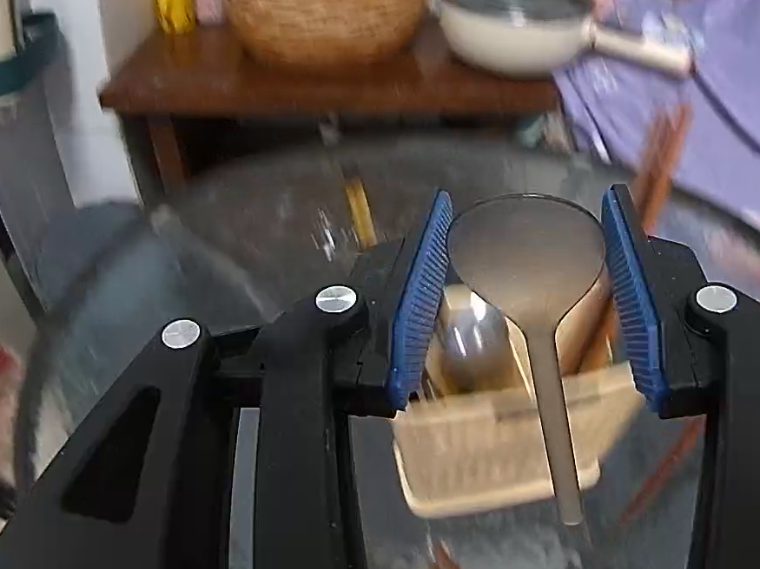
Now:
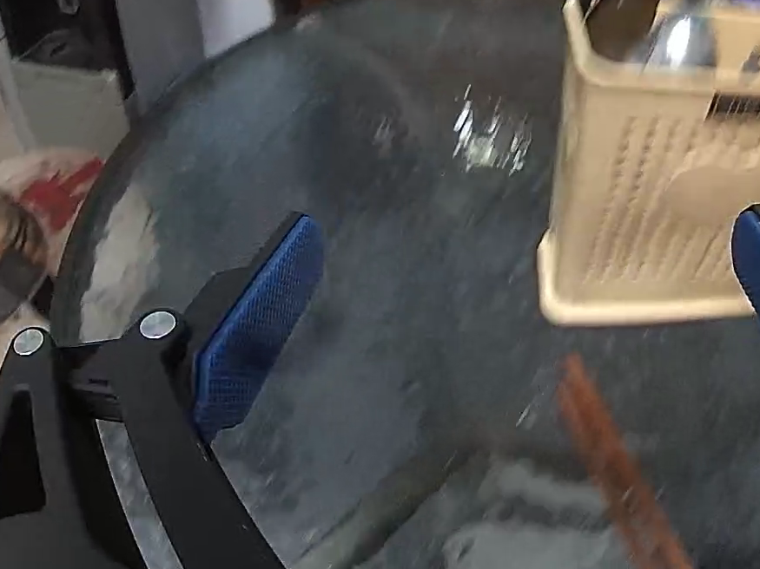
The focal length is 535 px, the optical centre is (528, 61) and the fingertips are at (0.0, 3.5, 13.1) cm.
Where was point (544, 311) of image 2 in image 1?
[410, 508]
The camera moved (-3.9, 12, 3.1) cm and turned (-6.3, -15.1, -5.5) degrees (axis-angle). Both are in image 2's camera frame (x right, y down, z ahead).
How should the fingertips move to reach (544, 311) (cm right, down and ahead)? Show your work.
In image 1: (410, 508)
Lens distortion: too large to triangulate
Depth ≈ 26.4 cm
Right of the camera ≈ 0.8 cm
Down from the camera ≈ 13.4 cm
From the fingertips = (right, down, depth) - fingertips = (0.8, 13.4, 26.4) - (0.0, 3.5, 13.1) = (0.8, 9.9, 13.3) cm
Would the fingertips close on that exact spot? no
